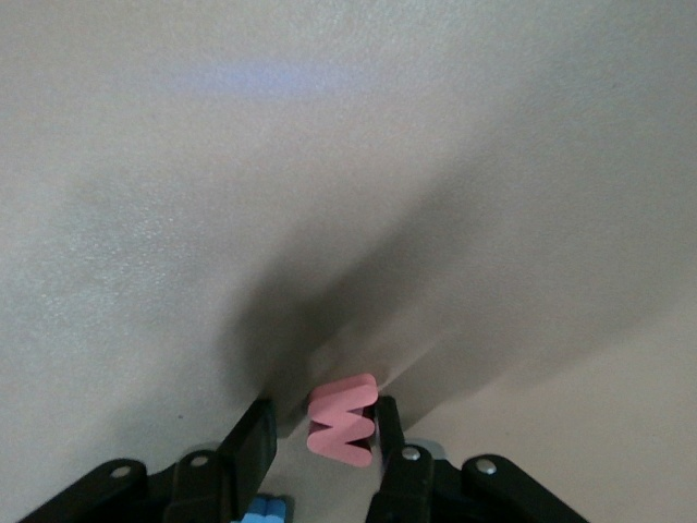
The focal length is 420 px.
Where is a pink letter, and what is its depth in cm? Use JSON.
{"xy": [343, 421], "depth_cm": 14.7}
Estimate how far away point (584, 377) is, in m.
0.155
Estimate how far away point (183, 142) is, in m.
0.123
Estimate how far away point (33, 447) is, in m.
0.157
